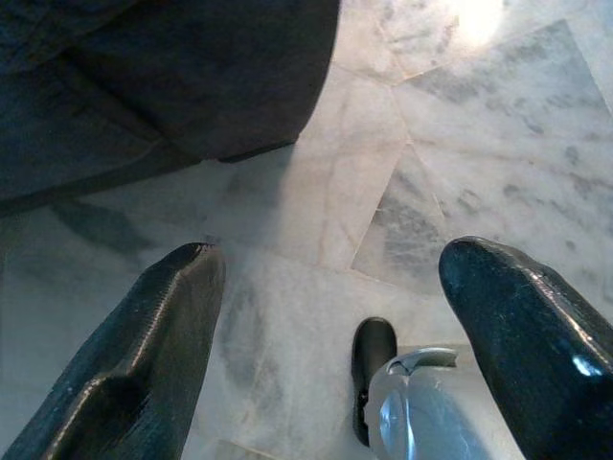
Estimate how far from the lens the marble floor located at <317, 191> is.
66.8 centimeters
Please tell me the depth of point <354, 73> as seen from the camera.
68.7 centimeters
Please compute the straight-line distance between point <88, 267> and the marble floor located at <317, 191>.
42.8 centimeters
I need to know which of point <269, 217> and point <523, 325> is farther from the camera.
point <269, 217>
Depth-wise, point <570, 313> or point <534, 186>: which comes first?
point <570, 313>
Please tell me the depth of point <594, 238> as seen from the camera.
63.4 centimeters
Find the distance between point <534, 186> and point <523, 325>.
67.6 centimeters
